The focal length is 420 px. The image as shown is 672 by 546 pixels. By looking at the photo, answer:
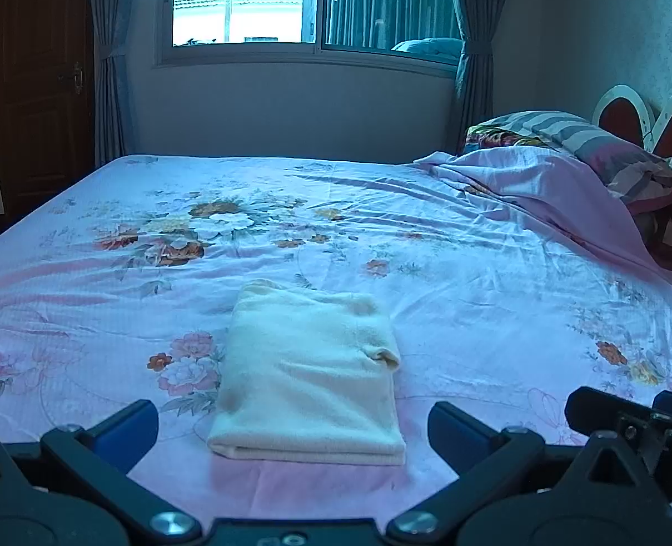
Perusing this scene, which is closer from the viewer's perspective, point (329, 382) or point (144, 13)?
point (329, 382)

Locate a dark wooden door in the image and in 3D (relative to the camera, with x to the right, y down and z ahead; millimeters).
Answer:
(39, 74), at (-1713, -1243, 1789)

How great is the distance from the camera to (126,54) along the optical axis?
1.817 meters

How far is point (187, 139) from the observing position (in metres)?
2.064

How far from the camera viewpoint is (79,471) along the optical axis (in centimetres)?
6.5

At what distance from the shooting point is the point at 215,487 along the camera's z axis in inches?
12.26

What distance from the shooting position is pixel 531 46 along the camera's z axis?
1896 mm

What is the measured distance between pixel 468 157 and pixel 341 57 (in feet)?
3.693

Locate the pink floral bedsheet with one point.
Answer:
(473,308)

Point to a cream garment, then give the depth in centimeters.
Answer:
(306,375), 41.8 centimeters

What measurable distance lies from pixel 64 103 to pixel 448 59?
2.227 metres

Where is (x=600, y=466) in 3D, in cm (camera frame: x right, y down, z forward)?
(6.5, 4.4, 7.6)

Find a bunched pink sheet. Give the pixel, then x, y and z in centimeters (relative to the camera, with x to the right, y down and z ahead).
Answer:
(556, 191), at (58.6, -22.3, 97.0)

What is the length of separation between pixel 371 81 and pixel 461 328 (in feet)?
5.942

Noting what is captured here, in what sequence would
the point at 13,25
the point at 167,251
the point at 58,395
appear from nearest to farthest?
1. the point at 58,395
2. the point at 167,251
3. the point at 13,25

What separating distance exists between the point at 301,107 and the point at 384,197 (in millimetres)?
1197

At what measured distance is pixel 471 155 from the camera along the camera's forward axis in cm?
125.5

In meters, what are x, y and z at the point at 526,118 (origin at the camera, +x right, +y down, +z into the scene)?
(0.674, -0.549, 1.275)

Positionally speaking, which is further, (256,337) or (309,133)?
(309,133)

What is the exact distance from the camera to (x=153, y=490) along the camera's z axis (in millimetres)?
296

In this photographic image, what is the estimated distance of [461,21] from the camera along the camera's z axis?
1813mm
